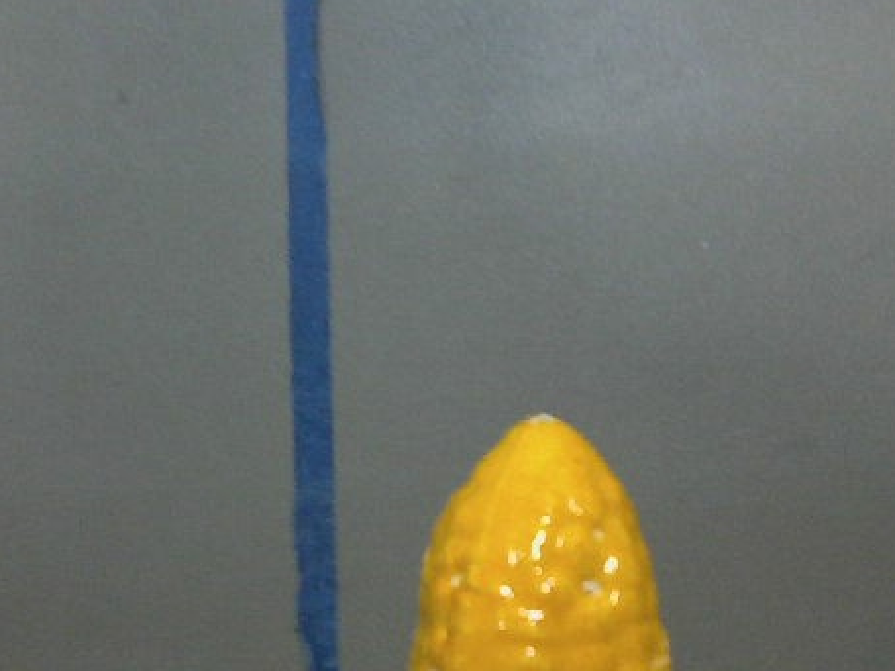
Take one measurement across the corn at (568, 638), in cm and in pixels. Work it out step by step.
True size ≈ 4.3 cm
Endpoints: (415, 638), (666, 638)
Size in pixels = 666 − 415 = 251 px
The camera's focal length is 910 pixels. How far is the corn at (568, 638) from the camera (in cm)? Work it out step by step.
Depth = focal length × true size / size in pixels = 910 × 4.3 / 251 = 15.6 cm
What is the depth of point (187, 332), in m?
0.223
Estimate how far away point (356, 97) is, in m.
0.224
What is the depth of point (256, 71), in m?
0.225
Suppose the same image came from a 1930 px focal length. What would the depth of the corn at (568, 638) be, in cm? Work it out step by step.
Depth = focal length × true size / size in pixels = 1930 × 4.3 / 251 = 33.1 cm
